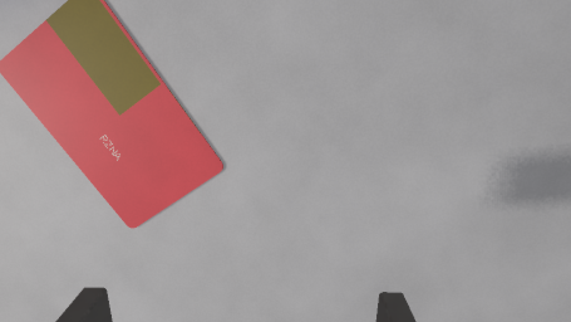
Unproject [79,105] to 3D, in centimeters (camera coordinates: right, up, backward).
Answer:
(-8.4, 2.3, -14.8)

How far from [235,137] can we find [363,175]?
0.180 ft

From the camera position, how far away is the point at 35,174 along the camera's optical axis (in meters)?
0.158

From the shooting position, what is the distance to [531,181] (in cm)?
14.7

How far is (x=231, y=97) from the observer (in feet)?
0.476

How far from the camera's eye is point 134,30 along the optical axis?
0.461 ft

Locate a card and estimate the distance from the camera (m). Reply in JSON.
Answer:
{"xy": [109, 108], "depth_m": 0.148}

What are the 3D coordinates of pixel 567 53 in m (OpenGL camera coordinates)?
(0.102, 0.039, -0.134)

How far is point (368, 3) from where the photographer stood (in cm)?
13.4

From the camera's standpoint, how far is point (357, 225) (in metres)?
0.156

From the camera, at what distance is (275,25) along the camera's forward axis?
0.137 m

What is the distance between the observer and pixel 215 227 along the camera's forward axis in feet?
0.526
